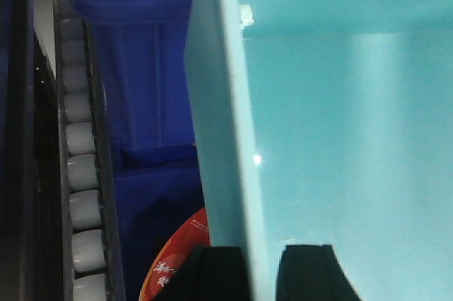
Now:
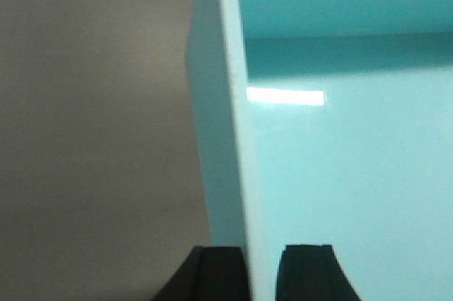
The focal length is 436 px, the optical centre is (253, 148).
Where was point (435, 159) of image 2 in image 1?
[431, 149]
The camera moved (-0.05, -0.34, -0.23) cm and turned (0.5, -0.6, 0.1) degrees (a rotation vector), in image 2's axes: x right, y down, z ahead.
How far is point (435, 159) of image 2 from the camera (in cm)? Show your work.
In image 1: (431, 149)
Lens distortion: small
Without the rotation = (431, 149) rotated by (-0.5, 0.6, -0.1) degrees = (436, 153)
Parallax in y = 153 − 159 = -6 px, too small to triangulate
Estimated depth ≈ 23.0 cm
